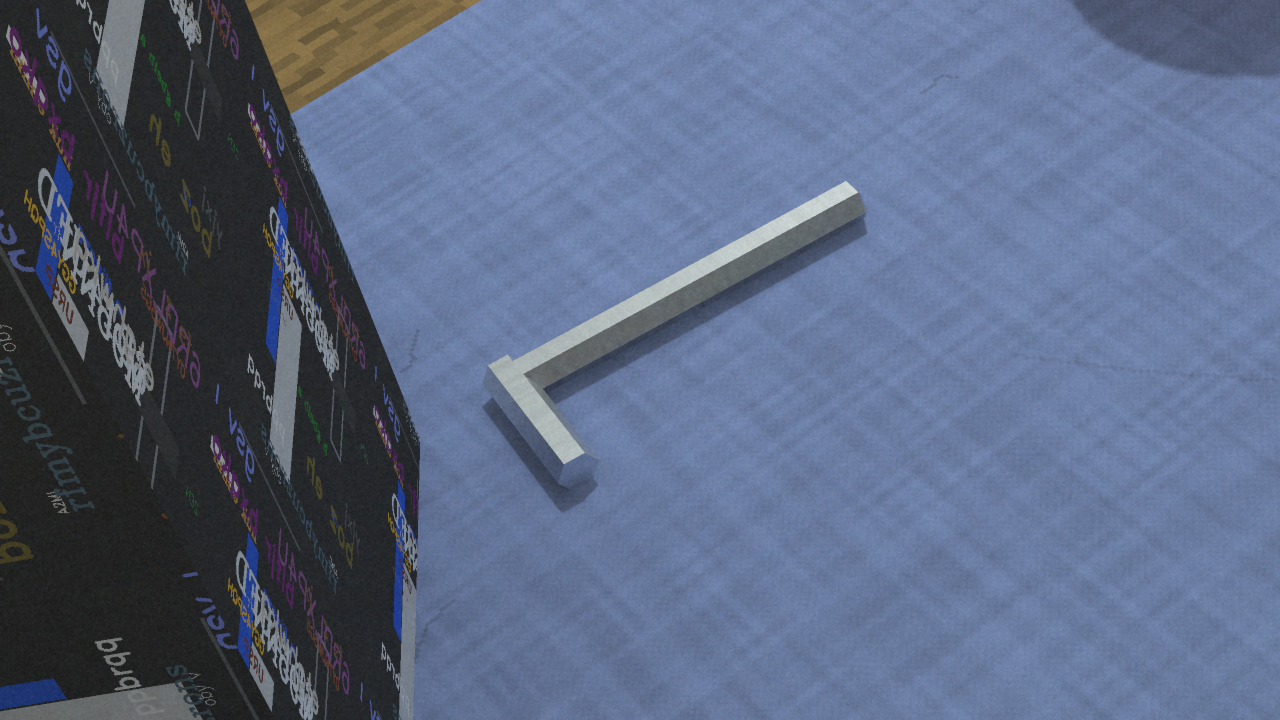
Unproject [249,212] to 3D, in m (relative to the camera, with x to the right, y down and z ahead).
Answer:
(-0.047, -0.018, 0.281)

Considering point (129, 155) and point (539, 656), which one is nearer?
point (129, 155)

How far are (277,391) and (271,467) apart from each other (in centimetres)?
1.2

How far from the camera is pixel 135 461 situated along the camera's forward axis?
22.4 centimetres

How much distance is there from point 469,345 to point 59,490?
14.7 centimetres

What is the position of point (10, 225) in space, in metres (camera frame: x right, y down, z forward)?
(-0.055, -0.012, 0.202)

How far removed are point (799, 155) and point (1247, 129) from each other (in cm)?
7.2

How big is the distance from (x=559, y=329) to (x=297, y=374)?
0.276 ft

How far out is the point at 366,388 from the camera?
0.326 metres

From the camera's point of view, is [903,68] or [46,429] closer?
[46,429]

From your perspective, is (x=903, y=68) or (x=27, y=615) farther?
(x=903, y=68)

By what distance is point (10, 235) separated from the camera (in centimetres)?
20.3

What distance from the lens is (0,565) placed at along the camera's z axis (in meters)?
0.234

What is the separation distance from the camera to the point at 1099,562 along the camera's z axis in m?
0.316

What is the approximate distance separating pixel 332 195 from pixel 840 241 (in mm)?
92

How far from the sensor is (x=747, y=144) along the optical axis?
390mm

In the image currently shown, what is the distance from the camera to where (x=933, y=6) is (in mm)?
406

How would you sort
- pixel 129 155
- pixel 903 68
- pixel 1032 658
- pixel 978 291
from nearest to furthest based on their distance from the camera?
pixel 129 155
pixel 1032 658
pixel 978 291
pixel 903 68

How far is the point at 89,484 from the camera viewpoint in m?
0.226

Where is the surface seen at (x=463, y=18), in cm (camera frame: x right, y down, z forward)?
(-3.3, -6.3, 43.1)

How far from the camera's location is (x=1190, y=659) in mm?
302

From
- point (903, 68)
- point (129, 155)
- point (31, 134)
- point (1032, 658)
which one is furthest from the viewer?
point (903, 68)
